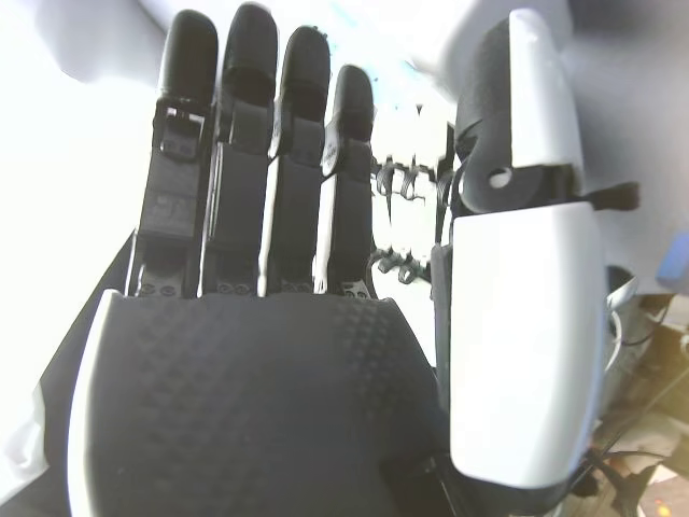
- What depth would a depth sensor at the camera report for the point at (x=660, y=243)?
(A) 24.0 cm
(B) 75.6 cm
(C) 42.6 cm
- A
